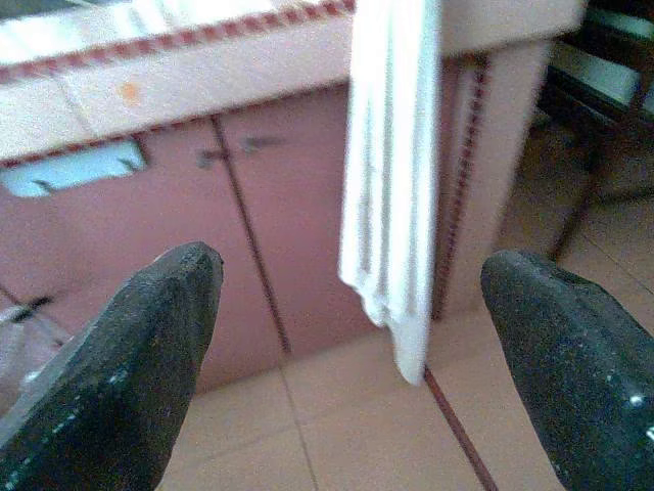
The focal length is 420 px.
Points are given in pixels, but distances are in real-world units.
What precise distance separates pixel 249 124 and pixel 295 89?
85 millimetres

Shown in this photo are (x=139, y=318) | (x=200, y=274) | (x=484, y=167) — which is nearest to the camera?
(x=139, y=318)

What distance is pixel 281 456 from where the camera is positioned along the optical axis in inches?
32.85

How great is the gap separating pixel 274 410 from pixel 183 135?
2.100ft

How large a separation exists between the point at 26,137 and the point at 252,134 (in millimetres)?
230

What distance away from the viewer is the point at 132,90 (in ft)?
1.305

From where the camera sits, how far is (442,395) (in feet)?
2.851

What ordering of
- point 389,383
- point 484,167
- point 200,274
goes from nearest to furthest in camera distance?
point 200,274, point 484,167, point 389,383

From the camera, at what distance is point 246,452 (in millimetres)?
848

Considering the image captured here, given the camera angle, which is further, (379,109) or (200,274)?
(379,109)

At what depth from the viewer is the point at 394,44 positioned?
413 mm

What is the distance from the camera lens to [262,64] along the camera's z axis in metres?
0.418

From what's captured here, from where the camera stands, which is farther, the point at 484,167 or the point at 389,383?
the point at 389,383

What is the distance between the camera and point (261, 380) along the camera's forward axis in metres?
0.945

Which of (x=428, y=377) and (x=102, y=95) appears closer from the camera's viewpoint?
(x=102, y=95)

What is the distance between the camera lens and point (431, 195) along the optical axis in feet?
1.761

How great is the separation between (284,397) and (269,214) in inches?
19.02

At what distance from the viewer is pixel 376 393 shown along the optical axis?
34.79 inches

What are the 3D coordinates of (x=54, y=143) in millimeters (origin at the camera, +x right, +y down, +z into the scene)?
(-270, -95, 410)

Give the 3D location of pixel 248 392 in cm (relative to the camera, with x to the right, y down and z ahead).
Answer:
(-17.6, 34.1, 93.1)

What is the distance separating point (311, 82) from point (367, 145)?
10.1cm

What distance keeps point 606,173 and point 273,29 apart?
29.45 inches

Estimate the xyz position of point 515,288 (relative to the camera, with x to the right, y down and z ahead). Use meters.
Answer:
(0.039, 0.010, 0.086)
